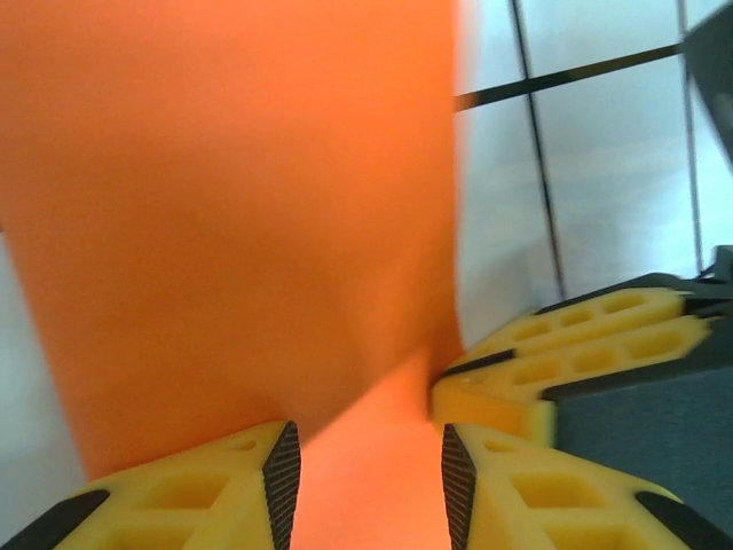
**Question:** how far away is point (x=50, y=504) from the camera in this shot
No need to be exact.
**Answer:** 8 centimetres.

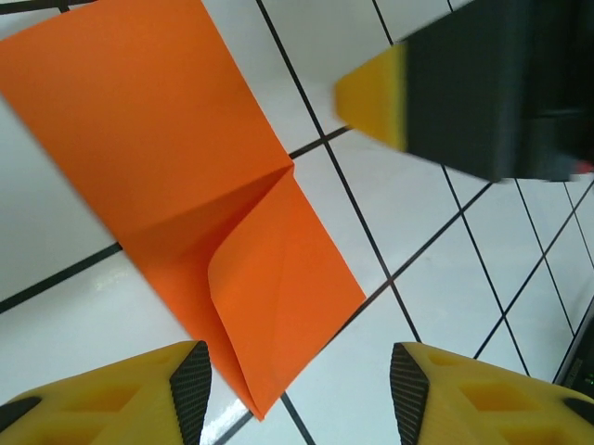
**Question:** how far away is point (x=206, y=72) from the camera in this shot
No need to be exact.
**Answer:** 18 centimetres.

